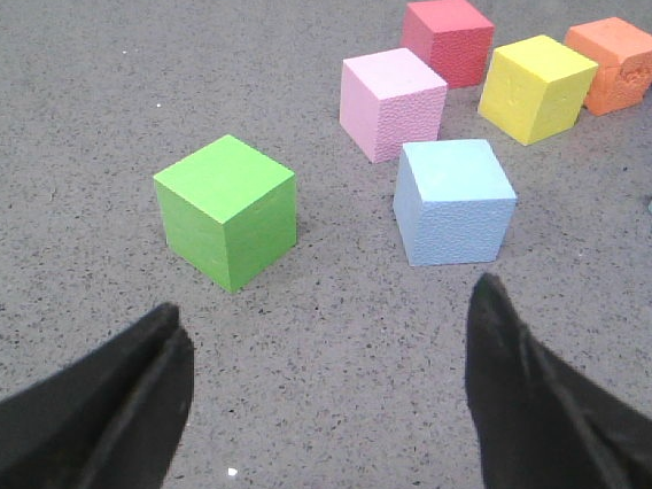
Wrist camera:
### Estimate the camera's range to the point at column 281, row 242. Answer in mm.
366 millimetres.

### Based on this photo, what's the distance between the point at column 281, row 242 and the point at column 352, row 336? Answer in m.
0.078 metres.

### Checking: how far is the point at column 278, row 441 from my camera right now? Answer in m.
0.289 metres.

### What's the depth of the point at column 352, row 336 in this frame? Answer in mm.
334 millimetres.

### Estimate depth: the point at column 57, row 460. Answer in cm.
7.2 centimetres.

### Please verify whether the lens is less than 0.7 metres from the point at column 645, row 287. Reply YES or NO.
YES.

